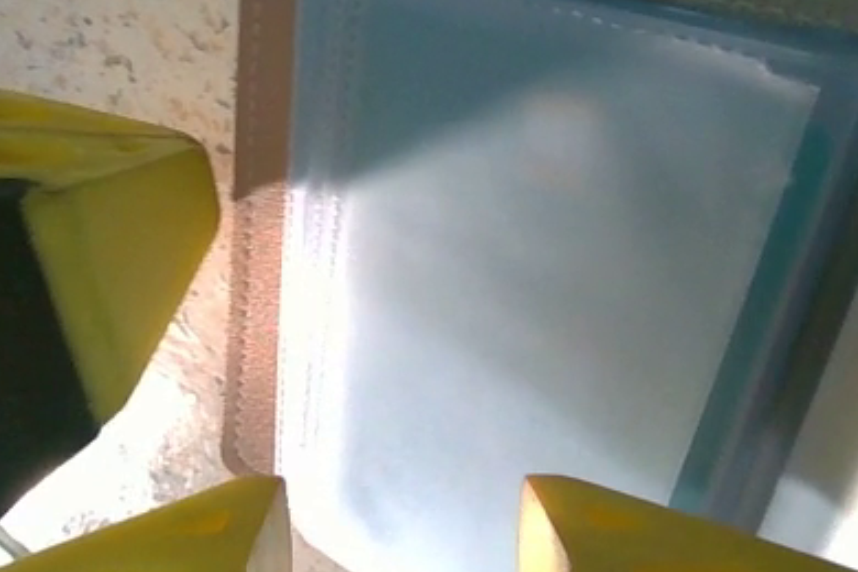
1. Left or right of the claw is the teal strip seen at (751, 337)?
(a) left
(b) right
(b) right
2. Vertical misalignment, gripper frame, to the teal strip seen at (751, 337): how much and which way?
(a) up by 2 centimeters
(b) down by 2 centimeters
(a) up by 2 centimeters
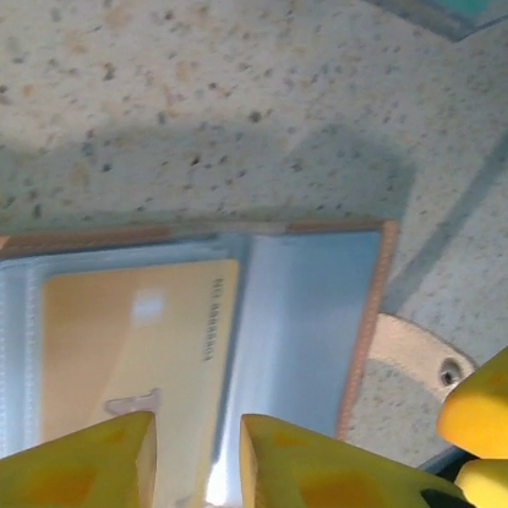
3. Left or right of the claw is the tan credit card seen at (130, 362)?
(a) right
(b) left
(b) left
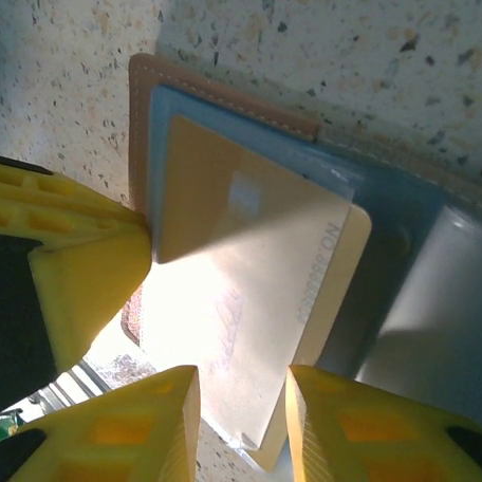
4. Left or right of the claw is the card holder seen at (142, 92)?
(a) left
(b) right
(a) left
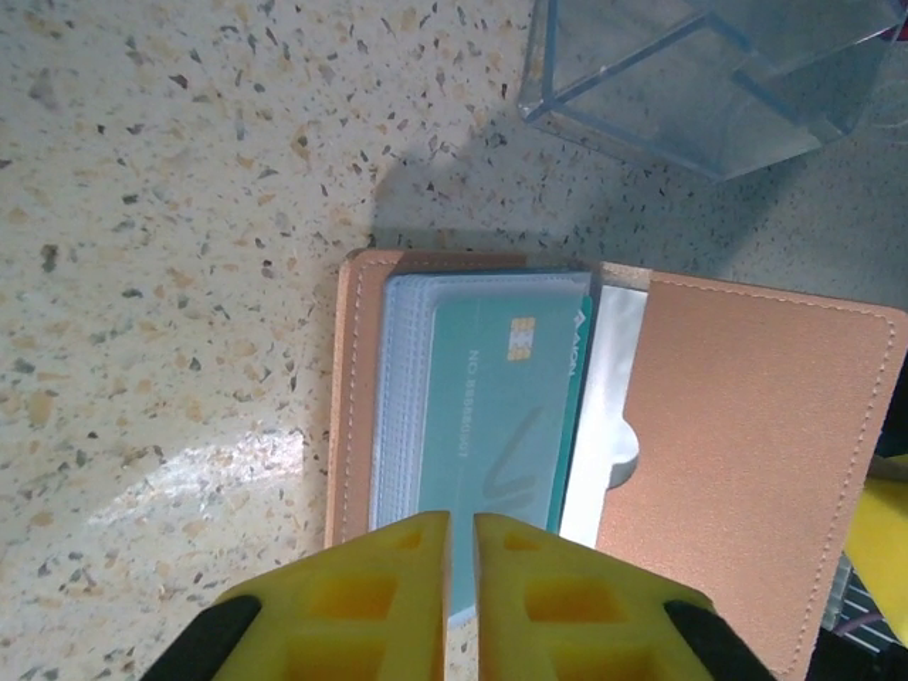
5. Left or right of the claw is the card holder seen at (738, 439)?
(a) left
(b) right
(b) right
